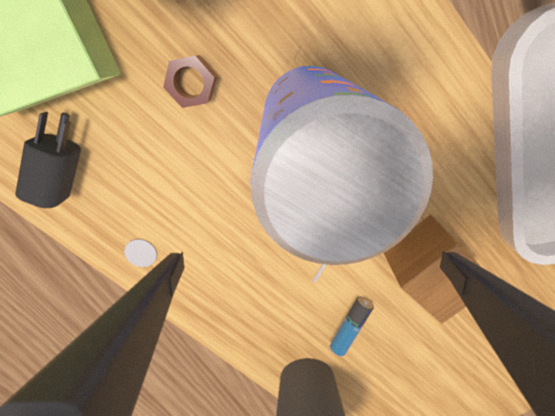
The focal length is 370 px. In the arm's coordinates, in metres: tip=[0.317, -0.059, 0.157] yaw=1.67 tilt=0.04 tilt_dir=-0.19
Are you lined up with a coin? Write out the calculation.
Coin: pixel (140, 252)
Where the gripper would land: (295, 154)
Offset right in the image: about -0.111 m
Offset up in the image: about -0.071 m
Image right, in the arm's axes = (cos(yaw), sin(yaw)) = (cos(1.67), sin(1.67)) = (-0.099, 0.995)
Image up, in the arm's axes = (-sin(yaw), cos(yaw)) = (-0.995, -0.099)
Move = offset right * image right + offset up * image up = -0.111 * (-0.099, 0.995) + (-0.071) * (-0.995, -0.099) = (0.082, -0.103) m
New position = tip + move = (0.317, -0.059) + (0.082, -0.103) = (0.399, -0.162) m
Length of the move = sqrt(0.082^2 + (-0.103)^2) = 0.132 m
Lined up (within 0.02 m)? 0.132 >= 0.02, so no
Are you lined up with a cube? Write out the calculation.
Cube: pixel (424, 269)
Where the gripper would land: (295, 154)
Offset right in the image: about 0.077 m
Offset up in the image: about -0.060 m
Image right, in the arm's axes = (cos(yaw), sin(yaw)) = (cos(1.67), sin(1.67)) = (-0.099, 0.995)
Image up, in the arm's axes = (-sin(yaw), cos(yaw)) = (-0.995, -0.099)
Move = offset right * image right + offset up * image up = 0.077 * (-0.099, 0.995) + (-0.060) * (-0.995, -0.099) = (0.052, 0.083) m
New position = tip + move = (0.317, -0.059) + (0.052, 0.083) = (0.369, 0.024) m
Length of the move = sqrt(0.052^2 + 0.083^2) = 0.098 m
Lined up (within 0.02 m)? 0.098 >= 0.02, so no
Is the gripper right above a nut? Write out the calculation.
Nut: pixel (176, 86)
Where the gripper would land: (295, 154)
Offset right in the image: about -0.070 m
Offset up in the image: about 0.043 m
Image right, in the arm's axes = (cos(yaw), sin(yaw)) = (cos(1.67), sin(1.67)) = (-0.099, 0.995)
Image up, in the arm's axes = (-sin(yaw), cos(yaw)) = (-0.995, -0.099)
Move = offset right * image right + offset up * image up = -0.070 * (-0.099, 0.995) + 0.043 * (-0.995, -0.099) = (-0.036, -0.074) m
New position = tip + move = (0.317, -0.059) + (-0.036, -0.074) = (0.281, -0.133) m
Length of the move = sqrt((-0.036)^2 + (-0.074)^2) = 0.082 m
Lined up (within 0.02 m)? 0.082 >= 0.02, so no
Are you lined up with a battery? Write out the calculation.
Battery: pixel (351, 326)
Where the gripper would land: (295, 154)
Offset right in the image: about 0.044 m
Offset up in the image: about -0.130 m
Image right, in the arm's axes = (cos(yaw), sin(yaw)) = (cos(1.67), sin(1.67)) = (-0.099, 0.995)
Image up, in the arm's axes = (-sin(yaw), cos(yaw)) = (-0.995, -0.099)
Move = offset right * image right + offset up * image up = 0.044 * (-0.099, 0.995) + (-0.130) * (-0.995, -0.099) = (0.125, 0.057) m
New position = tip + move = (0.317, -0.059) + (0.125, 0.057) = (0.442, -0.002) m
Length of the move = sqrt(0.125^2 + 0.057^2) = 0.137 m
Lined up (within 0.02 m)? 0.137 >= 0.02, so no
